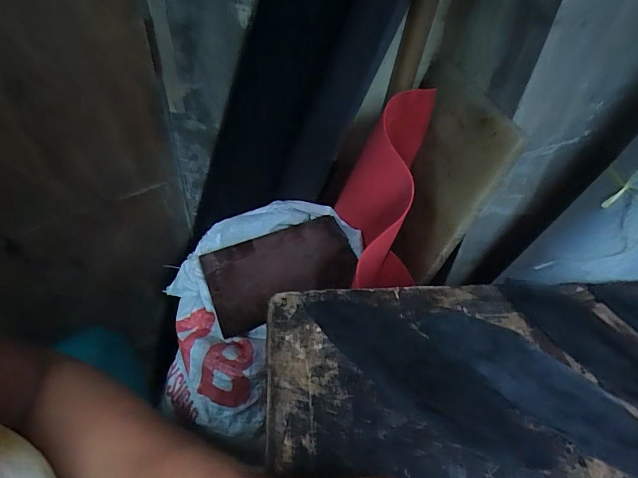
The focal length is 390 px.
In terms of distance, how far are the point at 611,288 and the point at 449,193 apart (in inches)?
9.34

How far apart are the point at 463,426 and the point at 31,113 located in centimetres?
73.7

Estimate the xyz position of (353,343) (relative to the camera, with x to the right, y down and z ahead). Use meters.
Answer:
(0.031, 0.095, 0.357)

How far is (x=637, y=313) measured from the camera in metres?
0.403

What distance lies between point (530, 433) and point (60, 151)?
77.8 centimetres

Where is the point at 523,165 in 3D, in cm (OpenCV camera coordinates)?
(28.9, -10.4, 55.4)

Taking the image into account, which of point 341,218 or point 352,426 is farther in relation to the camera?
point 341,218

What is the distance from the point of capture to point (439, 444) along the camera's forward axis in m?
0.298

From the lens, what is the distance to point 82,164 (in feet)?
2.350

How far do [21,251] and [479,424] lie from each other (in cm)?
80.9

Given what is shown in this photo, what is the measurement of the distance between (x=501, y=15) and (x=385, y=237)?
1.114ft

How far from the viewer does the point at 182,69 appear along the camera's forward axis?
714mm

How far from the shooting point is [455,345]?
1.181ft

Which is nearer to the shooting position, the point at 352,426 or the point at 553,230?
the point at 352,426

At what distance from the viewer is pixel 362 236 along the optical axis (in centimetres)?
76.6

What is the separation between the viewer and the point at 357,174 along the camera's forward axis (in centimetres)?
76.2

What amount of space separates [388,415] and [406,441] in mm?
22

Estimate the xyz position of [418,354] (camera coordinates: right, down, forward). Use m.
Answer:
(0.089, 0.104, 0.352)

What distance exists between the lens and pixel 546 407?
323 millimetres

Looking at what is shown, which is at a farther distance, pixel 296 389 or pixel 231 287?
pixel 231 287

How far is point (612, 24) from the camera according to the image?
17.01 inches

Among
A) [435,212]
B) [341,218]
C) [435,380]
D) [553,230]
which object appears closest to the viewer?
[435,380]

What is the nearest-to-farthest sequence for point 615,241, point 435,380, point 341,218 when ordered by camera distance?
point 435,380 < point 615,241 < point 341,218
